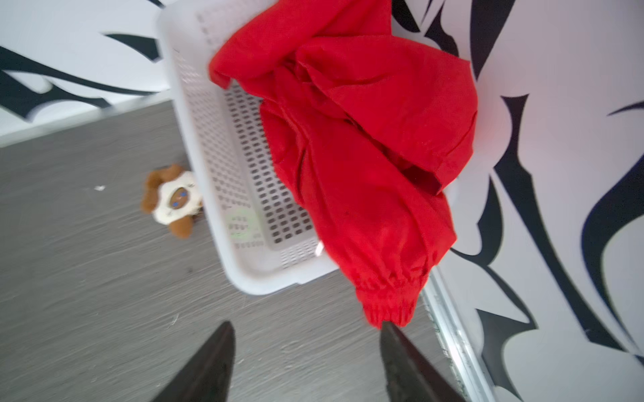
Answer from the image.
How much do the fingers need to go left or right to get in line with the small brown-and-white plush toy at (173, 197)? A rough figure will do. Answer: Roughly 7 in left for the small brown-and-white plush toy at (173, 197).
Guess how far the red cloth at (367, 111) is from the lens. A rough figure will do. Answer: About 9 in from the camera.
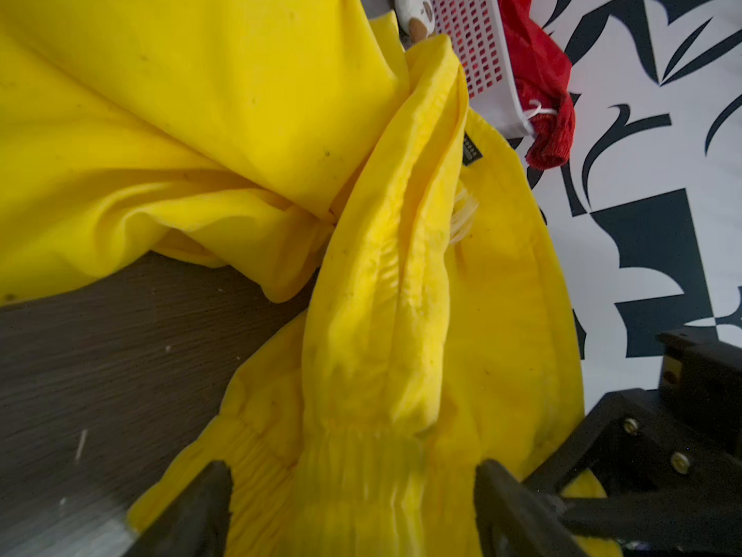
How much do the fingers need to go left or right to get in line with the yellow cloth at (69, 127)? A rough figure will do. Answer: Roughly 3 in left for the yellow cloth at (69, 127).
Guess how far the yellow cloth at (69, 127) is from the lens. A rough figure will do. Answer: About 4 in from the camera.
